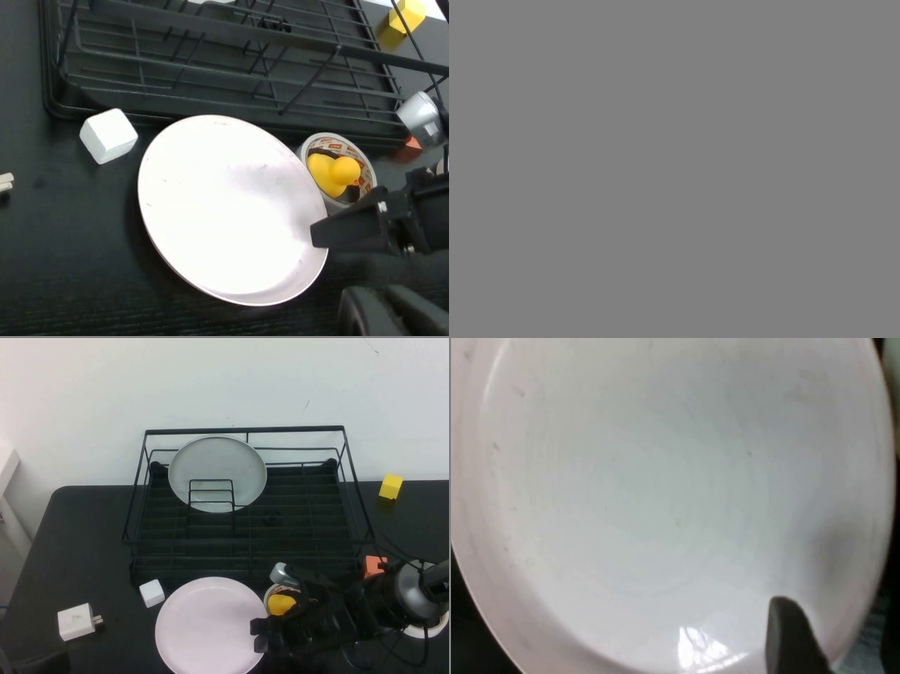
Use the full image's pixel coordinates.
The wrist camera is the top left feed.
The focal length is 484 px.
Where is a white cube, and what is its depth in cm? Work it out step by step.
Position in the image: (109, 134)
Edge pixels: (87, 148), (130, 121)
Span in the image = √((130 - 87)² + (148 - 121)²) = 51 px
Physical span ≈ 4.4 cm
Depth = focal length × physical span / span in the image = 484 × 4.4 / 51 = 41.8 cm
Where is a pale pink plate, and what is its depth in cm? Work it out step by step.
Position in the image: (227, 211)
Edge pixels: (149, 146), (317, 277)
Span in the image = √((317 - 149)² + (277 - 146)²) = 213 px
Physical span ≈ 18.8 cm
Depth = focal length × physical span / span in the image = 484 × 18.8 / 213 = 42.7 cm
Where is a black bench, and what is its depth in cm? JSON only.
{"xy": [31, 306], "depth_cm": 34.5}
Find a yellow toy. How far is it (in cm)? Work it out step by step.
Position in the image: (333, 170)
Edge pixels: (318, 154), (347, 185)
Span in the image = √((347 - 318)² + (185 - 154)²) = 42 px
Physical span ≈ 4.4 cm
Depth = focal length × physical span / span in the image = 484 × 4.4 / 42 = 50.7 cm
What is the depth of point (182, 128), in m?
0.46
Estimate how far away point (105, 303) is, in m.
0.37
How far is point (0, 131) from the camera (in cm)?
40.7
